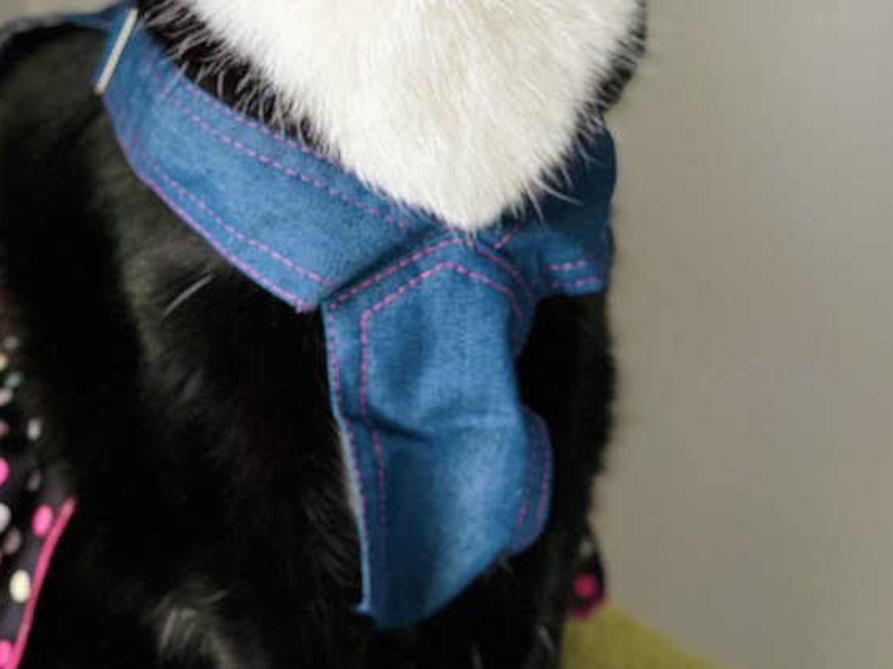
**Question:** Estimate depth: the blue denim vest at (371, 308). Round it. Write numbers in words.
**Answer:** Thirty-nine centimetres

